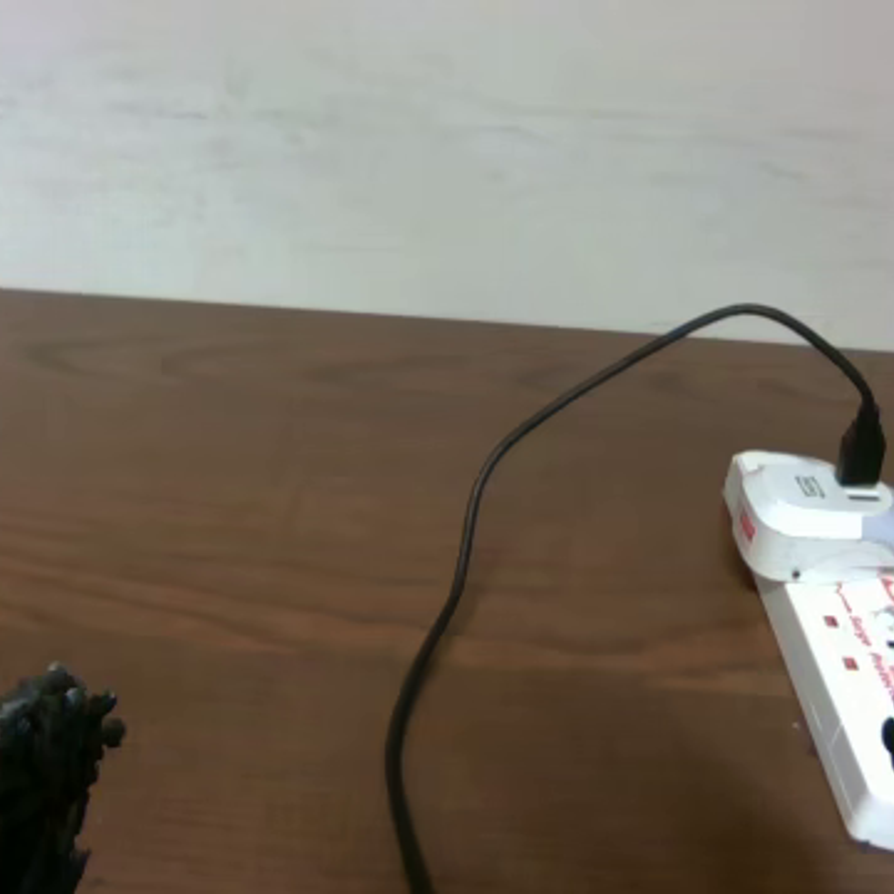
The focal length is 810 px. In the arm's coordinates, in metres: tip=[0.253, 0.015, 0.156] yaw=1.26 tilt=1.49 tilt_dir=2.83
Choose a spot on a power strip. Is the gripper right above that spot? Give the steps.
Power strip: pixel (840, 671)
Where the gripper would land: below the image
Error right in the image ≈ 0.137 m
Error up in the image ≈ 0.149 m
Image right, in the arm's axes = (cos(yaw), sin(yaw)) = (cos(1.26), sin(1.26)) = (0.306, 0.952)
Image up, in the arm's axes = (-sin(yaw), cos(yaw)) = (-0.952, 0.306)
Move = error right × image right + error up × image up = 0.137 × (0.306, 0.952) + 0.149 × (-0.952, 0.306) = (-0.100, 0.176) m
Goal = tip + move = (0.253, 0.015) + (-0.100, 0.176) = (0.153, 0.191) m
Length of the move = √((-0.100)² + 0.176²) = 0.202 m
Lined up (within 0.02 m)? 0.202 ≥ 0.02, so no
